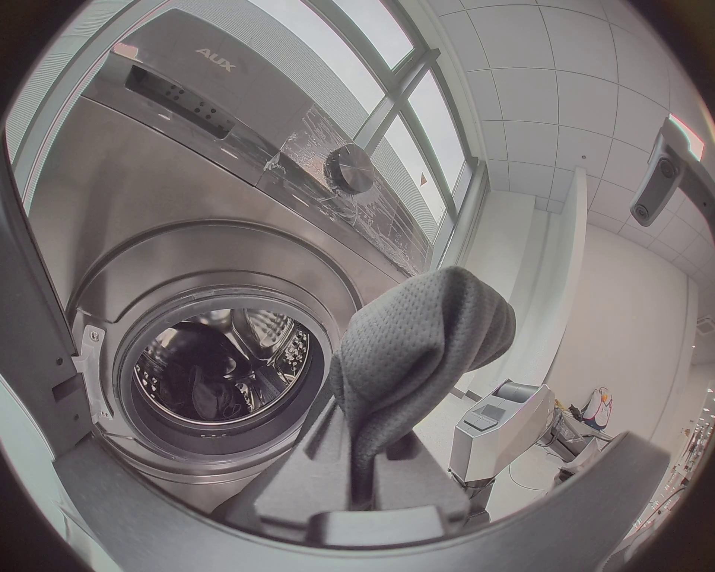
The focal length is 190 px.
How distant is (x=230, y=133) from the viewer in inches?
4.63

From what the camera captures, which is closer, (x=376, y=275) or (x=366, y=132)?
(x=376, y=275)

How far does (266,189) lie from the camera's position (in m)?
0.159

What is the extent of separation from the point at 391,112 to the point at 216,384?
153.1 cm

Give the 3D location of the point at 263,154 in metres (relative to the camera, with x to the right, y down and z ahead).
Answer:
(-0.083, -0.117, 0.142)

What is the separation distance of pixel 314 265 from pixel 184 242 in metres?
0.146

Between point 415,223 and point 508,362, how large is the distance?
8.395 feet

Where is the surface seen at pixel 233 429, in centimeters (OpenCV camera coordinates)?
(-24.2, 28.4, 28.2)

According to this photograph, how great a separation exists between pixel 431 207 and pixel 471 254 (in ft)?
3.204

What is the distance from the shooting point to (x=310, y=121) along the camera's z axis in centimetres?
15.9

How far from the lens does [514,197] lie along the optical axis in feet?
7.088

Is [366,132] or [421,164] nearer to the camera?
[366,132]

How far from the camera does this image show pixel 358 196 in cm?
22.6

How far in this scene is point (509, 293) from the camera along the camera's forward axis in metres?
1.988

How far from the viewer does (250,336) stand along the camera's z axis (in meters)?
0.502

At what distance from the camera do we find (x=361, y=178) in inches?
8.11

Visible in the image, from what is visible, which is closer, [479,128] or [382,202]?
[382,202]

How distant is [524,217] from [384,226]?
9.851 feet

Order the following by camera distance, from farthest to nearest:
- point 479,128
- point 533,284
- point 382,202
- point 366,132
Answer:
point 533,284, point 479,128, point 366,132, point 382,202

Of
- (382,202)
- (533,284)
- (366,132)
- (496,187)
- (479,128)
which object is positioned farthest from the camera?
(496,187)

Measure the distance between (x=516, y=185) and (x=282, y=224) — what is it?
3.257 metres

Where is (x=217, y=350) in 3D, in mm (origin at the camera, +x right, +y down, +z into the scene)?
(-380, 180, 441)

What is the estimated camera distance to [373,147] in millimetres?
981
